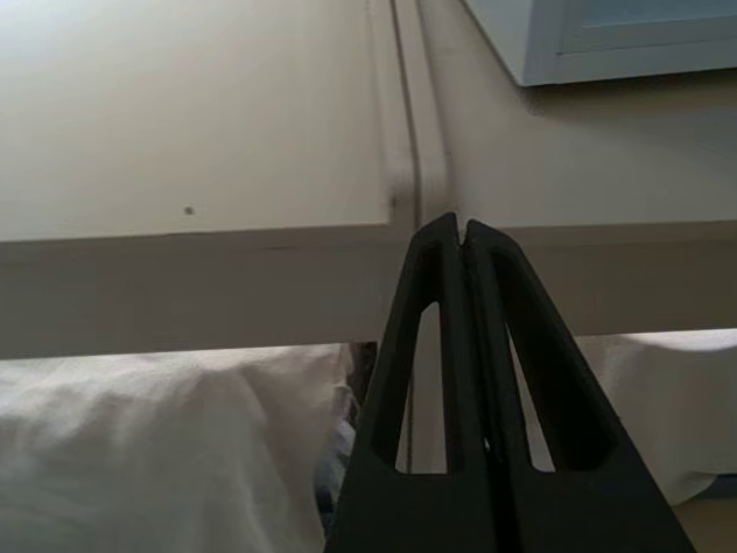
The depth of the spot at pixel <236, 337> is 45.6 centimeters.
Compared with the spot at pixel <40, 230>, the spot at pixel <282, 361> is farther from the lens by 27.8 centimeters.
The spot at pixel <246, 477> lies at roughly 69.2 centimeters from the camera.
